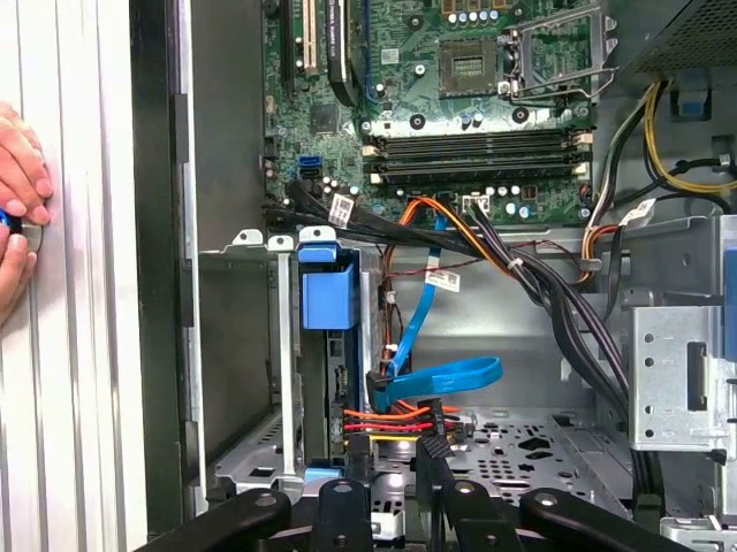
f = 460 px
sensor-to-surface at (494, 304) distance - 0.359 m.
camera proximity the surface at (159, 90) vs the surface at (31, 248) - The surface at (159, 90).
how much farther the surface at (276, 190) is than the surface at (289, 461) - 0.138 m.
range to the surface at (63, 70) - 0.409 m.
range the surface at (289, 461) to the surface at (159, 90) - 0.185 m.
